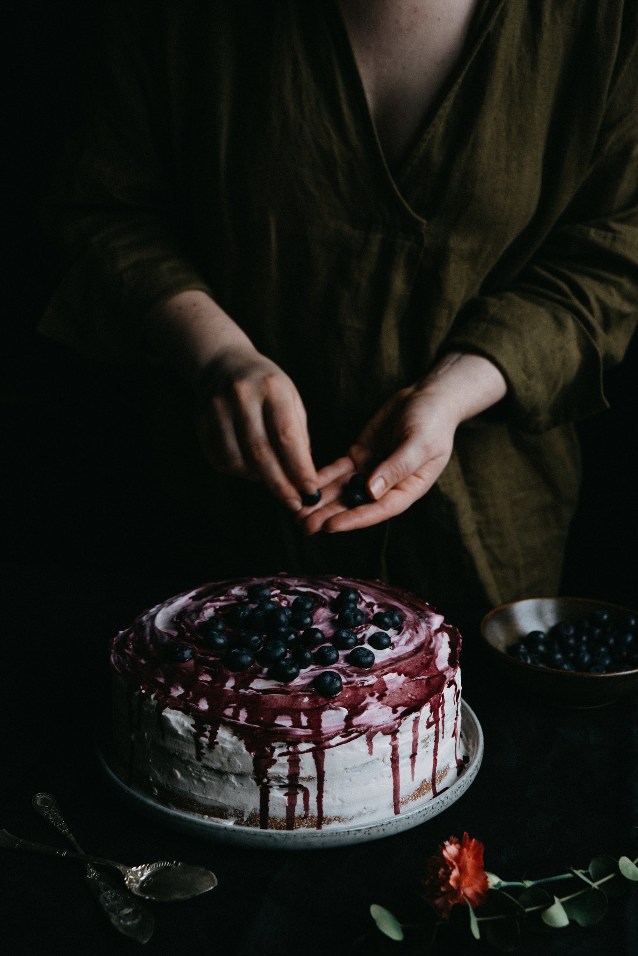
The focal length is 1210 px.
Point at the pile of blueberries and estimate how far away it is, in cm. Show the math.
Location: (292, 638)
Edges: (177, 647), (399, 628)
Span in the image = √((399 - 177)² + (647 - 628)²) = 223 px
Actual span ≈ 15.6 cm
Distance from the camera = focal length · actual span / span in the image = 1210 · 15.6 / 223 = 84.6 cm
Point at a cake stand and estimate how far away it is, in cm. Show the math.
Location: (309, 835)
Edges: (119, 795), (464, 792)
Span in the image = √((464 - 119)² + (795 - 792)²) = 345 px
Actual span ≈ 21.9 cm
Distance from the camera = focal length · actual span / span in the image = 1210 · 21.9 / 345 = 76.8 cm
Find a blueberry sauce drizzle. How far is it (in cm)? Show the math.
Location: (295, 699)
Edges: (114, 667), (458, 696)
Span in the image = √((458 - 114)² + (696 - 667)²) = 345 px
Actual span ≈ 23.3 cm
Distance from the camera = focal length · actual span / span in the image = 1210 · 23.3 / 345 = 81.7 cm
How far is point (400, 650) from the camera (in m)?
0.853
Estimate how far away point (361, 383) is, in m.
1.132
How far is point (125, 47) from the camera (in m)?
1.096
